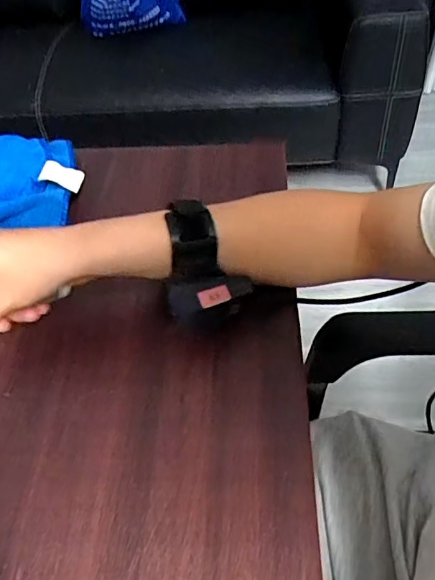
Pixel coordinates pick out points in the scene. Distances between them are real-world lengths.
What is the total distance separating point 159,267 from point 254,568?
20.5 centimetres

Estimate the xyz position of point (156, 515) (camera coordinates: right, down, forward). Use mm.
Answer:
(-38, 139, 316)

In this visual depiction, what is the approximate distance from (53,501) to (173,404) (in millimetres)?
97

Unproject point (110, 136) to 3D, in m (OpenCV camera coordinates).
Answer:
(-0.313, -0.448, 1.444)

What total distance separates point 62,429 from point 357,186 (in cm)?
146.0

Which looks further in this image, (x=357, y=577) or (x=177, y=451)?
(x=357, y=577)

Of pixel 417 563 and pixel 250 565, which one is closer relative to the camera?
pixel 250 565

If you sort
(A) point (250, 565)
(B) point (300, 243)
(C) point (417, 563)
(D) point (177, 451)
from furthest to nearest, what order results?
(C) point (417, 563), (B) point (300, 243), (D) point (177, 451), (A) point (250, 565)

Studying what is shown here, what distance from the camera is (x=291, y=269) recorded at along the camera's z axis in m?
0.400

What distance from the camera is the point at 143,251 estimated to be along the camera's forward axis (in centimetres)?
36.0

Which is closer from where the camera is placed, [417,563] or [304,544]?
[304,544]

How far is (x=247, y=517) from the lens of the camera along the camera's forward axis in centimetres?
31.0

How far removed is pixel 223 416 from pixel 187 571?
95 mm

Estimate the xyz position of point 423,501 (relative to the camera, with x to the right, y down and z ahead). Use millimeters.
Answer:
(197, 200, 478)

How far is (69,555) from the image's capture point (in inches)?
11.98

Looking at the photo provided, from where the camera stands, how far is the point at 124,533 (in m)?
0.310

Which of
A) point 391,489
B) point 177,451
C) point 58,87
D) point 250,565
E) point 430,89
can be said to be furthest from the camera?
point 430,89

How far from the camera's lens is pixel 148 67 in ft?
4.787

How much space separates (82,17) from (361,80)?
2.643ft

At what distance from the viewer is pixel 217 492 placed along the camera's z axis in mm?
321

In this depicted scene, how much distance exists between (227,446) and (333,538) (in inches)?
8.82

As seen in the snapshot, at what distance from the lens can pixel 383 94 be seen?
1.254 metres

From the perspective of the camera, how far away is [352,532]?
476 mm
